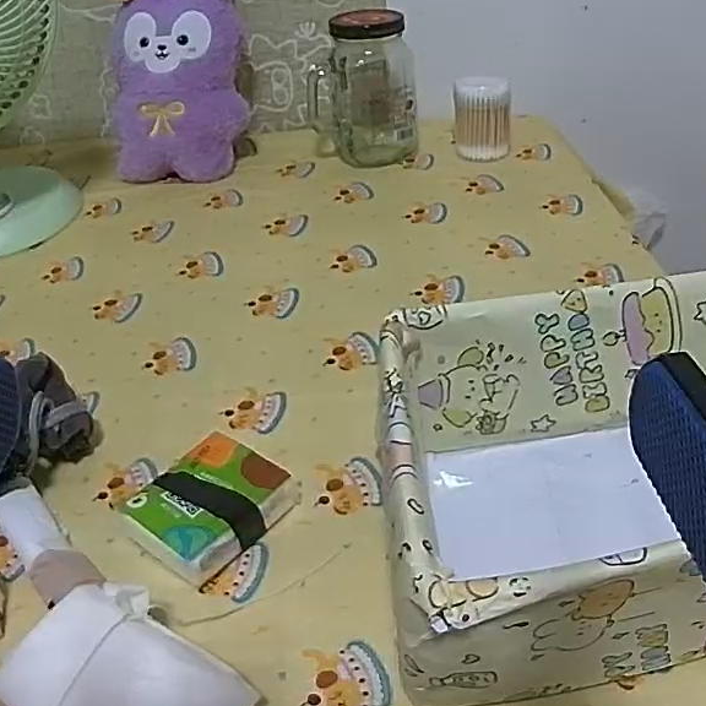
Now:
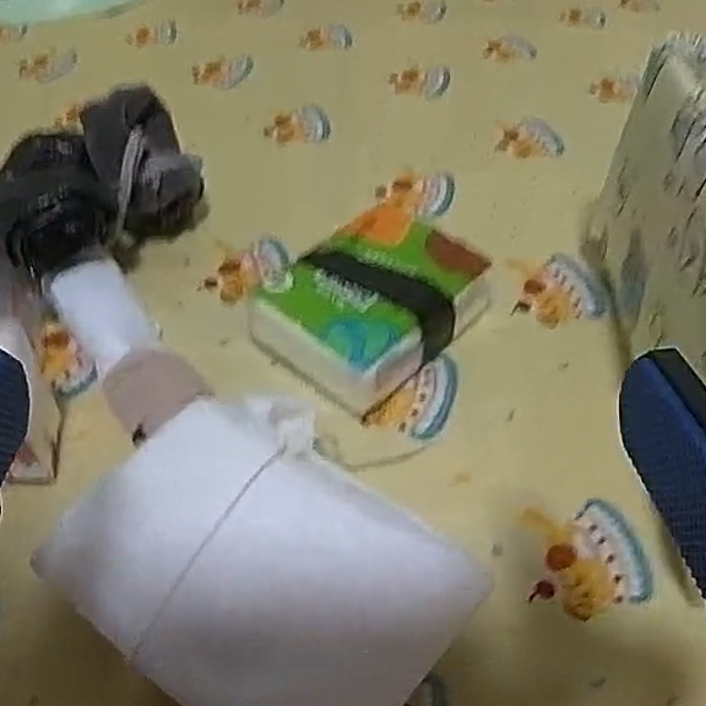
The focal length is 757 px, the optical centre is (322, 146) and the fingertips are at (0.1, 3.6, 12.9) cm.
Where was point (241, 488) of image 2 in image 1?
[99, 640]
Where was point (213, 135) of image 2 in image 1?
[107, 370]
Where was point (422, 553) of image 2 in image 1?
[209, 681]
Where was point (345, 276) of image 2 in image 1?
[181, 494]
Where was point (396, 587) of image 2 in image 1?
[192, 701]
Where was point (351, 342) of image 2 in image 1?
[181, 542]
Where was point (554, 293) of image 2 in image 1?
[349, 489]
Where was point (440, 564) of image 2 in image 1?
[222, 687]
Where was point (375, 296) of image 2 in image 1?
[200, 509]
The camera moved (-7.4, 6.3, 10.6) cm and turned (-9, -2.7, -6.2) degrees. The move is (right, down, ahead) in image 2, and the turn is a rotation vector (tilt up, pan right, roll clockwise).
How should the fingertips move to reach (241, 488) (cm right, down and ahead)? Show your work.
Same point in image 1: (99, 640)
Lens distortion: too large to triangulate
Estimated depth ~ 16.5 cm
Right of the camera ~ -1.9 cm
Down from the camera ~ 8.1 cm
From the fingertips = (right, down, depth) - fingertips = (-1.9, 8.1, 16.5) - (0.1, 3.6, 12.9) = (-2.0, 4.5, 3.6) cm
Would closing now pinch that exact spot? no
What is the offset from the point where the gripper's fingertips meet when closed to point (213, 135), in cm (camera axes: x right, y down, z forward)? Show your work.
Same point in image 1: (107, 370)
Lens distortion: too large to triangulate
Estimated depth ~ 38.6 cm
Right of the camera = (x - centre x) * depth / focal length = (213 - 322) * 38.6 / 757 = -5.6 cm
Down from the camera = (y - centre y) * depth / focal length = (135 - 146) * 38.6 / 757 = -0.6 cm
From the fingertips = (right, down, depth) - fingertips = (-5.6, -0.6, 38.6) - (0.1, 3.6, 12.9) = (-5.7, -4.2, 25.7) cm
Would closing now pinch that exact spot? no
